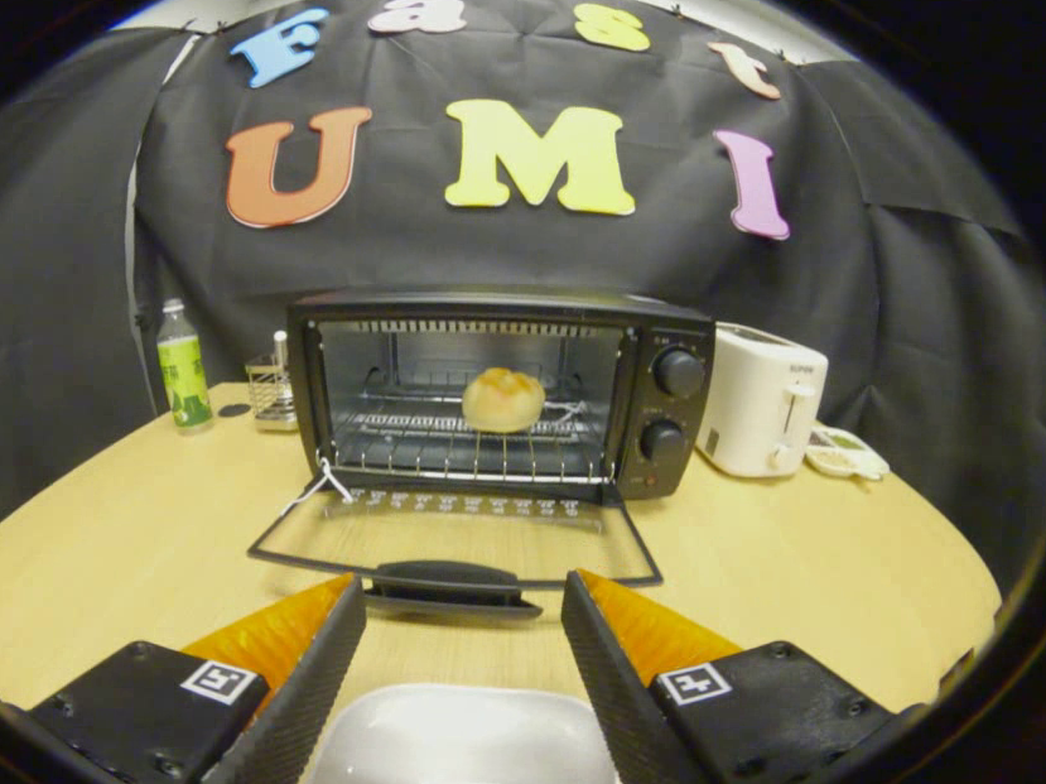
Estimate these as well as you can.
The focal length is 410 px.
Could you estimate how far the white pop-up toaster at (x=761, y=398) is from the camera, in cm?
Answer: 33.9
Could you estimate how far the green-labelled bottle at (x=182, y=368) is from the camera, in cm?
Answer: 44.0
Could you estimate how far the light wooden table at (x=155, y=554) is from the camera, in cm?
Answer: 27.0
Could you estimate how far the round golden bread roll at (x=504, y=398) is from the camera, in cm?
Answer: 32.0
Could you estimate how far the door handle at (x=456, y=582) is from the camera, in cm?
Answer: 21.7
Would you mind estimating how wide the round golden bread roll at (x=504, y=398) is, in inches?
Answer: 2.6
